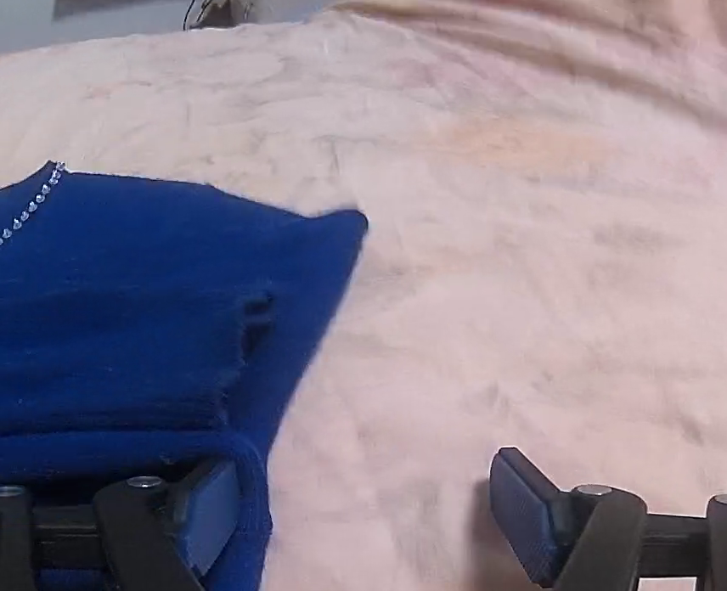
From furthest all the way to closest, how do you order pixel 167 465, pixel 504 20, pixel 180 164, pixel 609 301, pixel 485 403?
pixel 504 20, pixel 180 164, pixel 609 301, pixel 485 403, pixel 167 465

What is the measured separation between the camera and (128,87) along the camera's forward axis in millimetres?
439

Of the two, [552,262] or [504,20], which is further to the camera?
[504,20]

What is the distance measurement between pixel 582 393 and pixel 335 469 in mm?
81

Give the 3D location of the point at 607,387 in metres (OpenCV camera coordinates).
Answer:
(0.078, 0.029, 0.190)

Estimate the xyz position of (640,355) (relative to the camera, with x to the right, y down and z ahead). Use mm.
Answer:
(95, 20, 200)

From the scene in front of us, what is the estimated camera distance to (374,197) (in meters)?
0.29

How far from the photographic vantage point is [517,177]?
30.3 centimetres

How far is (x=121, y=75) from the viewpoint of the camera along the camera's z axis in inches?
18.46

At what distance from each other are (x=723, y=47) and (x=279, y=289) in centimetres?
50.4

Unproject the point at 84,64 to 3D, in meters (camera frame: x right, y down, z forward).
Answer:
(-0.256, -0.212, 0.512)

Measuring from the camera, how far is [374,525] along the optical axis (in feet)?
0.50

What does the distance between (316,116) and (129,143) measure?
11.4cm

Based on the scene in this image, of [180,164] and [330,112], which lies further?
[330,112]

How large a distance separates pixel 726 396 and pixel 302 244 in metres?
0.16

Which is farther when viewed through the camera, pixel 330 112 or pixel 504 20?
pixel 504 20

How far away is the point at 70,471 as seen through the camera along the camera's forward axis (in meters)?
0.14

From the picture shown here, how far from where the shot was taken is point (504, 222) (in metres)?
0.27

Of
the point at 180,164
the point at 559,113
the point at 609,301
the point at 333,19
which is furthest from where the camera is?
the point at 333,19

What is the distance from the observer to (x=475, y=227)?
10.49 inches

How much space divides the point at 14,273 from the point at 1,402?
0.09 meters

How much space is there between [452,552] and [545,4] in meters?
0.54

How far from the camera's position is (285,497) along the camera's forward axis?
161 millimetres
